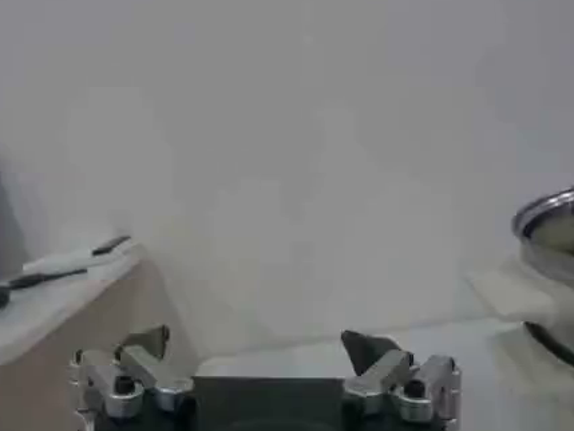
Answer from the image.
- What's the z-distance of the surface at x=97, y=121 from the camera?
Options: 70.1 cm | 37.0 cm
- 70.1 cm
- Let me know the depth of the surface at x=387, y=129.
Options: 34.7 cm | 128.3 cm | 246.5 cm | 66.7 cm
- 66.7 cm
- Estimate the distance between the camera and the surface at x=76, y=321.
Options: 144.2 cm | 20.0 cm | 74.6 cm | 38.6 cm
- 74.6 cm
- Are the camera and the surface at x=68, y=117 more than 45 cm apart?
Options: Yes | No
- Yes
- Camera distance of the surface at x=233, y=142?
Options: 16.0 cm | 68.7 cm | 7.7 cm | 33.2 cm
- 68.7 cm
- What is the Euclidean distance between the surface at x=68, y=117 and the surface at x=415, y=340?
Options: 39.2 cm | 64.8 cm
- 64.8 cm
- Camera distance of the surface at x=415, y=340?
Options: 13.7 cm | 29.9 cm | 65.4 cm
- 65.4 cm
